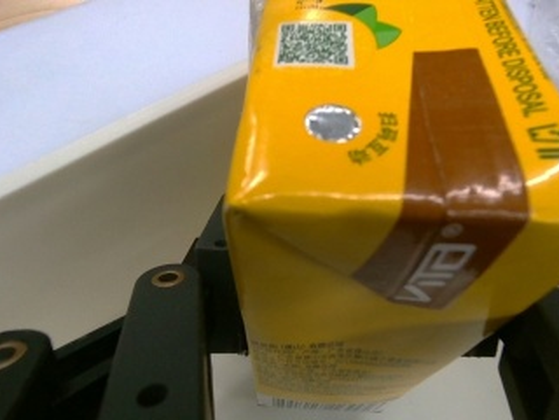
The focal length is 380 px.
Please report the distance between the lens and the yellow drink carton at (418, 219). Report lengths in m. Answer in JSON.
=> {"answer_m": 0.043}
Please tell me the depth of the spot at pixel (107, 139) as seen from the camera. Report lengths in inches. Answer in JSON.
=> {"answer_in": 3.2}
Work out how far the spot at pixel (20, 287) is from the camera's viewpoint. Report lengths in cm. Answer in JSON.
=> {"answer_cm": 9.5}
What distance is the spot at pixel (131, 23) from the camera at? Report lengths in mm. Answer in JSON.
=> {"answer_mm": 217}
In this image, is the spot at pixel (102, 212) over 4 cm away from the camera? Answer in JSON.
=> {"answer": true}
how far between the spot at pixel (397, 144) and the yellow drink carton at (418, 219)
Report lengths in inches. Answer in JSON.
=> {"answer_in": 0.4}
